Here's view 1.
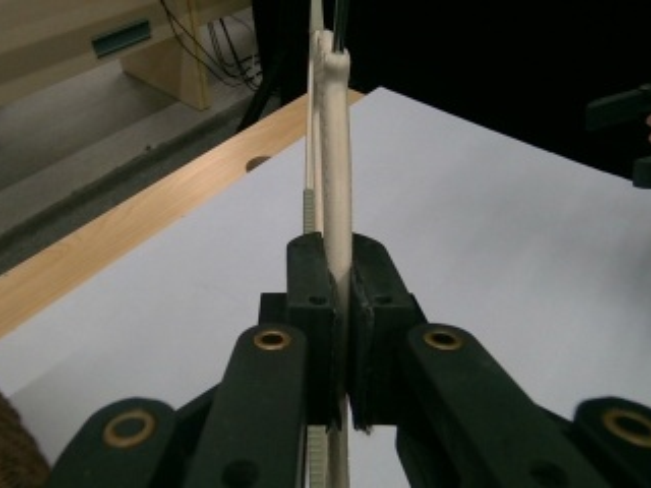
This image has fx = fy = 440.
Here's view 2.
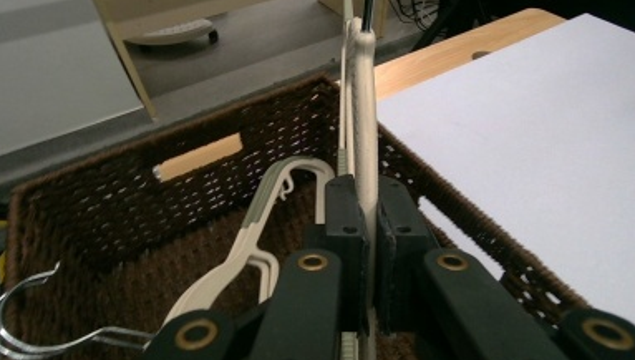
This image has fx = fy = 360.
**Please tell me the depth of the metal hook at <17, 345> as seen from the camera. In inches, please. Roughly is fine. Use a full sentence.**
The camera sees the metal hook at <17, 345> at a depth of 7 inches.

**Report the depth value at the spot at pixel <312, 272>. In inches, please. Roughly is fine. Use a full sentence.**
Measured from the camera, the spot at pixel <312, 272> is 3 inches away.

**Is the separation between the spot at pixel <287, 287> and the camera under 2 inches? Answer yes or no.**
No

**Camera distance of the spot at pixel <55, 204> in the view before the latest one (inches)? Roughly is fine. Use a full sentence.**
The spot at pixel <55, 204> in the view before the latest one appears at a camera distance of 53 inches.

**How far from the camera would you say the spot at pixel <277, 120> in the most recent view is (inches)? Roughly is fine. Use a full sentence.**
The range from the camera to the spot at pixel <277, 120> in the most recent view is 13 inches.

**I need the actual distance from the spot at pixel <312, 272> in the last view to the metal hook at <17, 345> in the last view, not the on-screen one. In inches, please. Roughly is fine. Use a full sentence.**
Measured point to point, the spot at pixel <312, 272> in the last view and the metal hook at <17, 345> in the last view are 8 inches apart.

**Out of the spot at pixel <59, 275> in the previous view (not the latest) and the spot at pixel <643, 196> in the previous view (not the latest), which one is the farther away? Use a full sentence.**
Between the spot at pixel <59, 275> in the previous view (not the latest) and the spot at pixel <643, 196> in the previous view (not the latest), the greater distance from the camera belongs to the spot at pixel <643, 196> in the previous view (not the latest).

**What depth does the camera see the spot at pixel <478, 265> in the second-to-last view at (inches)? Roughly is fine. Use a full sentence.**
The spot at pixel <478, 265> in the second-to-last view appears at a camera distance of 18 inches.

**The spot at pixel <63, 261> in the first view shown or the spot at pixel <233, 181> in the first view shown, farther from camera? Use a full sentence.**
Measured from the camera, the farther of the spot at pixel <63, 261> in the first view shown and the spot at pixel <233, 181> in the first view shown is the spot at pixel <233, 181> in the first view shown.

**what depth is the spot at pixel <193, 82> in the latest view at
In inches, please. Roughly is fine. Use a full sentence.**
Along the camera's viewing axis, the spot at pixel <193, 82> in the latest view is 63 inches out.

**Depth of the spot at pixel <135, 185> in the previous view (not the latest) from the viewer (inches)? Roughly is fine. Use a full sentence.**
The spot at pixel <135, 185> in the previous view (not the latest) is at a depth of 57 inches.

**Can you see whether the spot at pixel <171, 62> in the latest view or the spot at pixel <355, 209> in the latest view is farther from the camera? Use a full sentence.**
Checking the spot at pixel <171, 62> in the latest view against the spot at pixel <355, 209> in the latest view, the farther from the camera turns out to be the spot at pixel <171, 62> in the latest view.

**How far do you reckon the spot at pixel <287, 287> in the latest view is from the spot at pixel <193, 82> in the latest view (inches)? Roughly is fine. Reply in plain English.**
Straight-line distance, the spot at pixel <287, 287> in the latest view to the spot at pixel <193, 82> in the latest view: 66 inches.

